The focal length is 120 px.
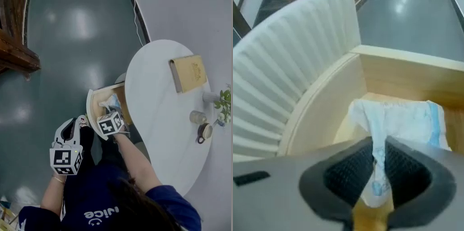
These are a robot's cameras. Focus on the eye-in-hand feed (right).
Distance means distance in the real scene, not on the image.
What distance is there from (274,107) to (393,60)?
128mm

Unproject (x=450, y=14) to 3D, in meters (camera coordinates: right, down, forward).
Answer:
(1.250, -1.212, 0.805)

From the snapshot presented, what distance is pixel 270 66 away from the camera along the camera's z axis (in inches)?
3.25

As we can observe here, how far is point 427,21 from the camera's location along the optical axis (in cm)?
84.3

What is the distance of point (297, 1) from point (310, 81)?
0.08m

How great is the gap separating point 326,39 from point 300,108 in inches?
2.86

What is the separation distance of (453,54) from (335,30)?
113.5 cm

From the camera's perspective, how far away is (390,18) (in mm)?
955

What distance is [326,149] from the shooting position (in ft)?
0.31

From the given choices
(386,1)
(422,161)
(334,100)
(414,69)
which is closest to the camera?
(422,161)

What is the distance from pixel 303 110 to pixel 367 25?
123.9cm

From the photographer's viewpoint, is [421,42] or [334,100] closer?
[334,100]

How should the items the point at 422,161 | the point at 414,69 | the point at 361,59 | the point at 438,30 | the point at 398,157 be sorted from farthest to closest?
the point at 438,30 > the point at 361,59 > the point at 414,69 > the point at 398,157 > the point at 422,161

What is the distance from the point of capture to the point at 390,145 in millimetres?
96

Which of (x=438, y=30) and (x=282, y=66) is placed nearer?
(x=282, y=66)

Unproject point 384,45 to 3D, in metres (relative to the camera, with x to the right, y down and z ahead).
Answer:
(0.285, -0.581, 0.856)

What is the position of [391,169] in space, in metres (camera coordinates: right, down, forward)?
(0.036, 0.049, 0.104)

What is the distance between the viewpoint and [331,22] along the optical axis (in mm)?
91

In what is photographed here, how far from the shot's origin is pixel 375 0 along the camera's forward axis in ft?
3.70

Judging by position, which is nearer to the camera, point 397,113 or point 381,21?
point 397,113

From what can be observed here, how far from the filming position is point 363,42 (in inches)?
35.85

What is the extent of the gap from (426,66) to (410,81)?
0.131ft

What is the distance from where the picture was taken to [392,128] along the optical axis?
0.353 ft
